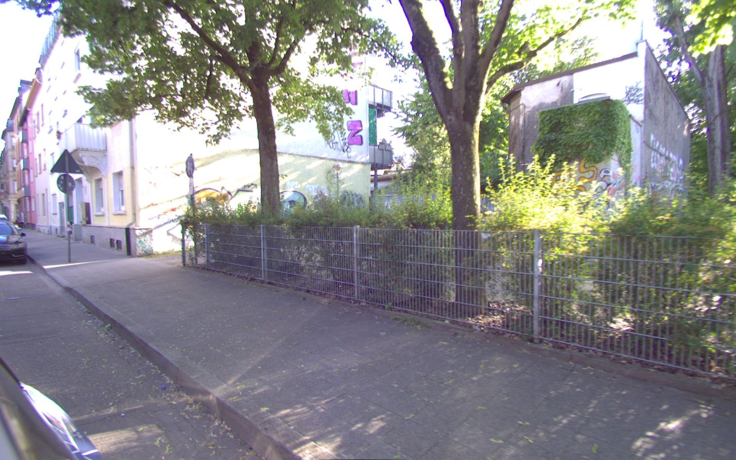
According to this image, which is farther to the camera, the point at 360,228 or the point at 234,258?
the point at 234,258

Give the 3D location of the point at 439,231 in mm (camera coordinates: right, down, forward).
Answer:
(1018, 39, 5062)

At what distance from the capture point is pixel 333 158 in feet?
61.8

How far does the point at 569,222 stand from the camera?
384 cm

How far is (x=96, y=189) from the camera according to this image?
17.5m

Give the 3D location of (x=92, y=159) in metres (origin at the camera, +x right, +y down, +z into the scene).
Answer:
(-10.88, -2.71, 15.40)

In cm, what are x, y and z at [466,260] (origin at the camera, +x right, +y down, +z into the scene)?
(132, 39, 483)

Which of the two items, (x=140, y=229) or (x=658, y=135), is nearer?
(x=140, y=229)

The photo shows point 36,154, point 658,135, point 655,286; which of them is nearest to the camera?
point 655,286

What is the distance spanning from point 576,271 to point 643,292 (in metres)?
0.73

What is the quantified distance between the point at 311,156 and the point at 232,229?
10.3 m

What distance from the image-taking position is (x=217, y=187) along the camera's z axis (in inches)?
575

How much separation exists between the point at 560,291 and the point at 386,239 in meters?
2.54

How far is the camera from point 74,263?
12.5 m

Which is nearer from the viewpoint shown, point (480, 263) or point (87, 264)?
point (480, 263)

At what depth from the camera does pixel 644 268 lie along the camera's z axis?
345cm

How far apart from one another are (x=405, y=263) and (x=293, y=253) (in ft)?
11.1

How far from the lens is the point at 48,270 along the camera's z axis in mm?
11258

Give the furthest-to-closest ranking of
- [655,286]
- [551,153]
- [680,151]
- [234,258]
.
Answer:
[680,151]
[551,153]
[234,258]
[655,286]

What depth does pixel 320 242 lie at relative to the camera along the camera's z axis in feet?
20.2

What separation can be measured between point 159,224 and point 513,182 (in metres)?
12.4

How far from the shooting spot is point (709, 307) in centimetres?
308

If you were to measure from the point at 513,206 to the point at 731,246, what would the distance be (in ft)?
6.16
